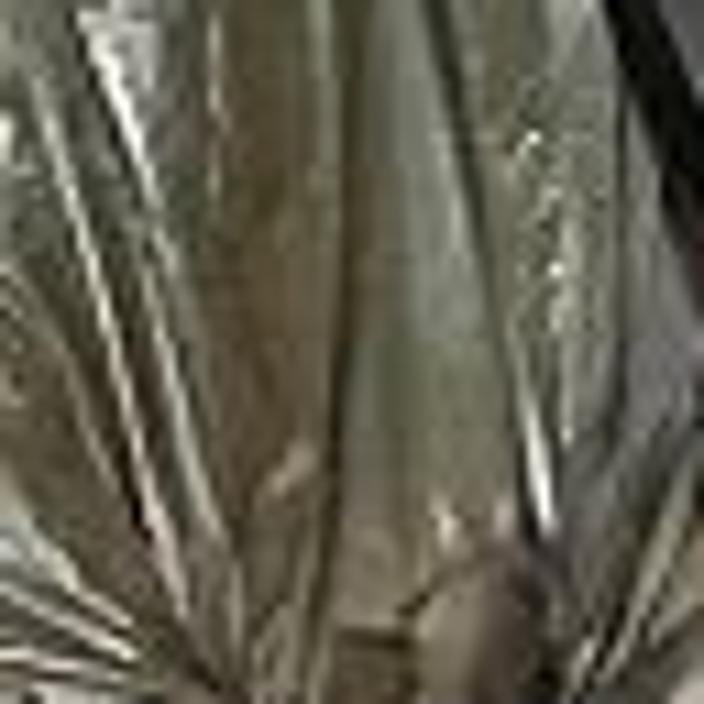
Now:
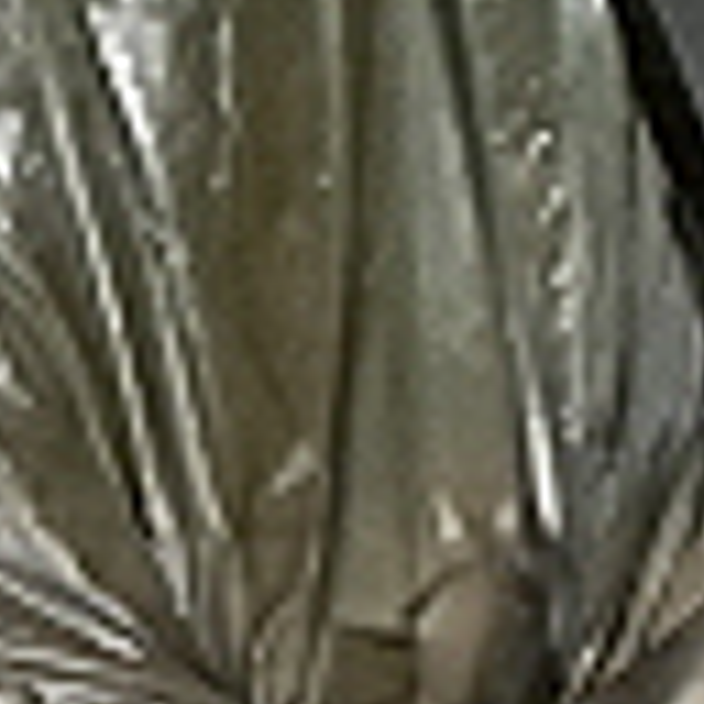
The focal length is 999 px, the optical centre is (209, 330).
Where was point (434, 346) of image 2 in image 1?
[428, 346]
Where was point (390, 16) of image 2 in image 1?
[382, 22]
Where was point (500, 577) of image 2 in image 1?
[498, 577]
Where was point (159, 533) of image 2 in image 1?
[157, 536]
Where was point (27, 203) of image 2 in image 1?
[17, 205]
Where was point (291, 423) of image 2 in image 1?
[288, 425]
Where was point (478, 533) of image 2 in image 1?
[475, 533]
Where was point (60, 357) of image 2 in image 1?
[52, 368]
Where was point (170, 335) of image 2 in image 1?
[163, 338]
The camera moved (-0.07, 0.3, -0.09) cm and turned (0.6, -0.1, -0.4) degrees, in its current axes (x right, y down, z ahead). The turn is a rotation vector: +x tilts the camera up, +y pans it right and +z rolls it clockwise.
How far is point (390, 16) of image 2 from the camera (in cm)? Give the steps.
Same point in image 1: (382, 22)
Lens distortion: small
Corrected for the turn = (382, 22) rotated by (-0.6, 0.1, 0.4) degrees = (385, 35)
Shift in y = 35 - 16 = 19 px
Pixels from centre = 35 - 330 = -295 px
Depth = (focal length × move down - pixels from centre × move ahead) / shift = (999 × 0.3 - (-295) × (-0.09)) / 19 = (299.7 - 26.55) / 19 = 273.15 / 19 = 14.4 cm
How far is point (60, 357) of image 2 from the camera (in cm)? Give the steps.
Same point in image 1: (52, 368)
Lens distortion: small
Corrected for the turn = (52, 368) rotated by (-0.6, 0.1, 0.4) degrees = (53, 377)
Shift in y = 377 - 357 = 20 px
Pixels from centre = 377 - 330 = 47 px
Depth = (focal length × move down - pixels from centre × move ahead) / shift = (999 × 0.3 - 47 × (-0.09)) / 20 = (299.7 - (-4.23)) / 20 = 303.93 / 20 = 15.2 cm
